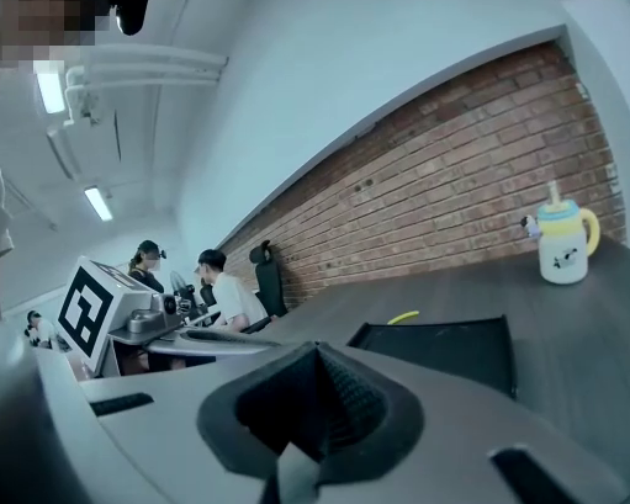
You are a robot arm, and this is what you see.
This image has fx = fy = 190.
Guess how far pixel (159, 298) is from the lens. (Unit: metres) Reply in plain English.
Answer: The depth of pixel (159, 298) is 0.146 metres.
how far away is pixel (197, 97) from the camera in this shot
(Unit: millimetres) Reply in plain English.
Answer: The z-distance from the camera to pixel (197, 97) is 1546 millimetres.
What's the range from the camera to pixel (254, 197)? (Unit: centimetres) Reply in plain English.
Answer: Looking through the camera, pixel (254, 197) is about 128.4 centimetres away.
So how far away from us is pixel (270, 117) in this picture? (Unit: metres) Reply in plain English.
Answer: The z-distance from the camera to pixel (270, 117) is 0.957 metres.
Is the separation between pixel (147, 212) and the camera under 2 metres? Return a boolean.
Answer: False
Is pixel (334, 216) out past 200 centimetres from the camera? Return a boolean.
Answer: False
